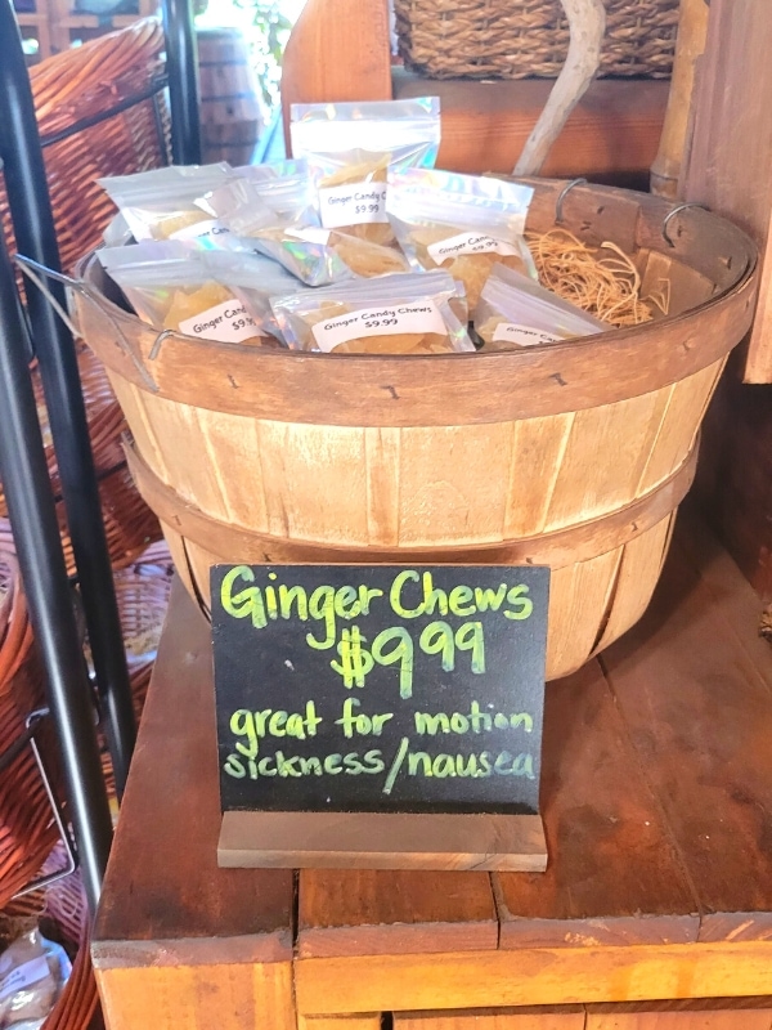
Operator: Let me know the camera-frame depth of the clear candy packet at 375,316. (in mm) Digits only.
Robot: 909
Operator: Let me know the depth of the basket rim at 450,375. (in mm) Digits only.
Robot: 798
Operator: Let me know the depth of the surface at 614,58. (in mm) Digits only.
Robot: 1331
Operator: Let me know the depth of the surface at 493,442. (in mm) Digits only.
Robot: 829
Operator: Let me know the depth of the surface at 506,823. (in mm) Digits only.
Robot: 909
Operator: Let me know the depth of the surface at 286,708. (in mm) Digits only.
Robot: 894
